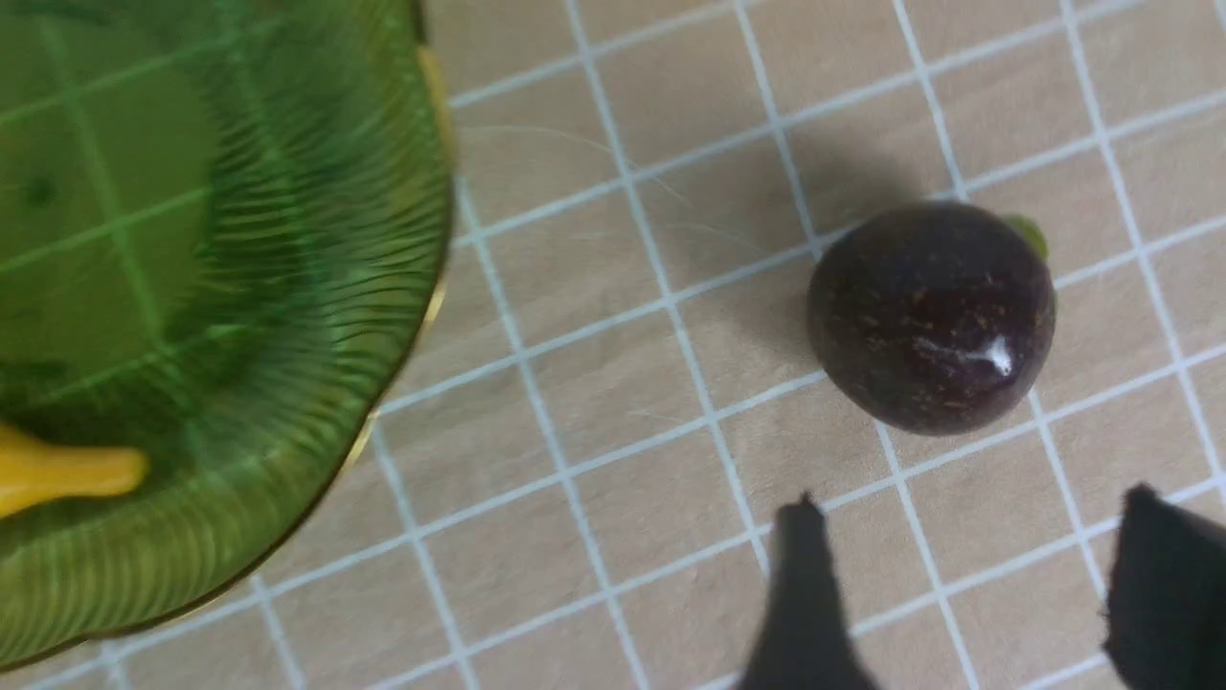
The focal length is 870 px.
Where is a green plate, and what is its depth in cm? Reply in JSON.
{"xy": [317, 240], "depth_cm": 27.1}
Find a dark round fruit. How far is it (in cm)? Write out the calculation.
Location: (932, 317)
Edges: (813, 272), (1046, 357)
Size in pixels = √((1046 − 813)² + (357 − 272)²) = 248 px
Actual size ≈ 6.6 cm
Distance = focal length × actual size / size in pixels = 870 × 6.6 / 248 = 23.2 cm
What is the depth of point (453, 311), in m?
0.285
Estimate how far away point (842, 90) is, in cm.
29.2
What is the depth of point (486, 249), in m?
0.285
